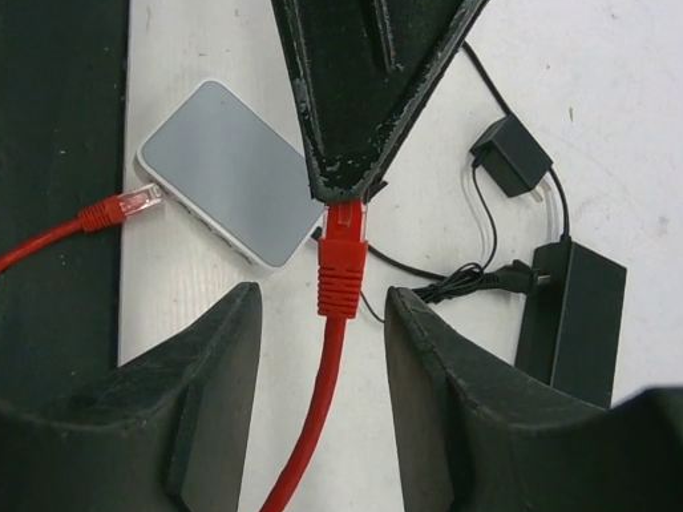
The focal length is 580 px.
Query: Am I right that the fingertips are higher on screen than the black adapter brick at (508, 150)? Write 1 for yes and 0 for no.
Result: 0
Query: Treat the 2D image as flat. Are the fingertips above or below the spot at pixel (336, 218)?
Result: below
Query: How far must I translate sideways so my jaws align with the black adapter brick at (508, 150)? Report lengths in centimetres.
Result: 12.7 cm to the right
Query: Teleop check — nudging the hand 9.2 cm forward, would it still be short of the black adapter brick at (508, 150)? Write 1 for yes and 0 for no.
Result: 1
